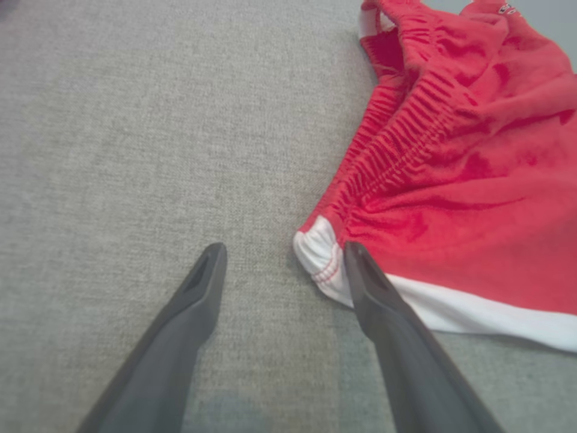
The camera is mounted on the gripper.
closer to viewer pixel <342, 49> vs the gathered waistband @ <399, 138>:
the gathered waistband @ <399, 138>
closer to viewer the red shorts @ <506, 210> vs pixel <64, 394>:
pixel <64, 394>
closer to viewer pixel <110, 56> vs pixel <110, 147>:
pixel <110, 147>
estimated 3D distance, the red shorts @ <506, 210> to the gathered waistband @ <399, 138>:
2.3 inches
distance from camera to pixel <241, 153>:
4.9 inches
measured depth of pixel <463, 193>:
4.8 inches
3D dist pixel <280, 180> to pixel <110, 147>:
2.6 inches
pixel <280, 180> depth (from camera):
4.8 inches
